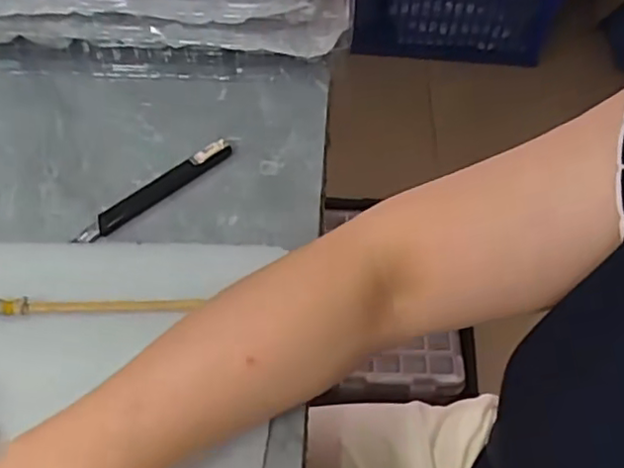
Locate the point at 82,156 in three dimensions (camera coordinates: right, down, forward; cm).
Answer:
(-18.4, -6.2, 51.2)

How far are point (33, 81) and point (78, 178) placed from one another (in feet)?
0.464

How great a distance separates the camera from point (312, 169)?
0.516 metres

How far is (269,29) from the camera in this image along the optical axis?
55.1cm

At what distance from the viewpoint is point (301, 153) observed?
524 mm

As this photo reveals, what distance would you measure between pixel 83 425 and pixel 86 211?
0.733 feet

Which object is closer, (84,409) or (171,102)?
(84,409)

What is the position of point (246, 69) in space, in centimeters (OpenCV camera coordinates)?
(-5.9, -14.9, 57.9)

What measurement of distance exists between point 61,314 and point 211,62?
0.273 metres

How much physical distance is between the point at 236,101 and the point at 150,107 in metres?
0.075

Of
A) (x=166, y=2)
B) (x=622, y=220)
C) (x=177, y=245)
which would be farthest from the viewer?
(x=166, y=2)

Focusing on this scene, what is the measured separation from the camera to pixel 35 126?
53.9 cm

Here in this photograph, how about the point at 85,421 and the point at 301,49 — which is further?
the point at 301,49

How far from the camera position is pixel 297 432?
1.215ft

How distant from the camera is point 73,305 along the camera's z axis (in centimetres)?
41.2

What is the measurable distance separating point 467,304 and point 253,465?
154mm

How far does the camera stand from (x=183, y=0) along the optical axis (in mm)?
529

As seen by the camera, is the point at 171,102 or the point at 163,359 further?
the point at 171,102

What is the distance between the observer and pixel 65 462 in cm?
28.1

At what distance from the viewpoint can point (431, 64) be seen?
6.453 feet

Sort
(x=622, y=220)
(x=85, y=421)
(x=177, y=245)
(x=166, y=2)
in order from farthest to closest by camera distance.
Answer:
(x=166, y=2), (x=177, y=245), (x=85, y=421), (x=622, y=220)

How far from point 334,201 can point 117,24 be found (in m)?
0.886

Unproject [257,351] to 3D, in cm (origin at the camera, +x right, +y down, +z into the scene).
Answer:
(-2.6, 5.5, 30.0)
